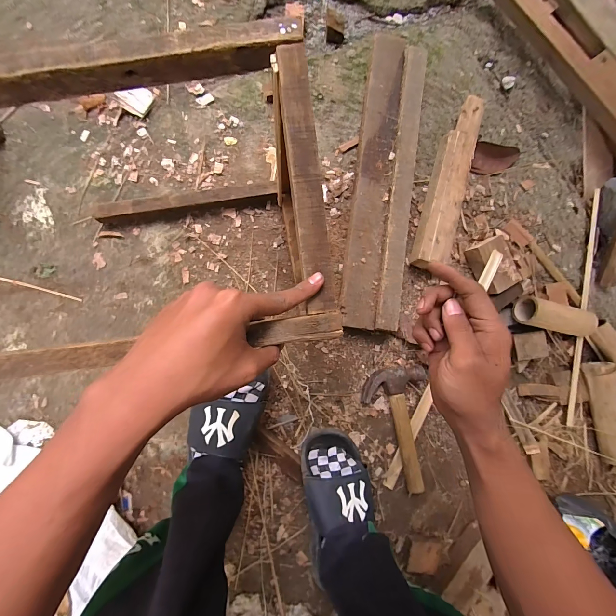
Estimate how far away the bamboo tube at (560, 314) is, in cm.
56.8
